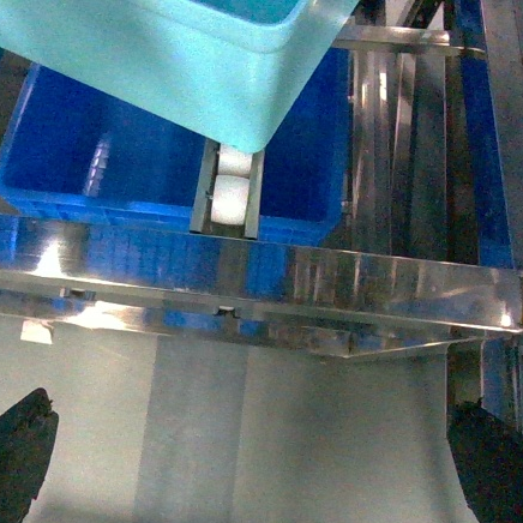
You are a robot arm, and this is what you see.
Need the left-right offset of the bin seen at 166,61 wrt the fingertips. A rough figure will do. 35 mm to the left
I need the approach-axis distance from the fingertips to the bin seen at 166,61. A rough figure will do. ~217 mm
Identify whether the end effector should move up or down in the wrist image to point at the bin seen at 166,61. up
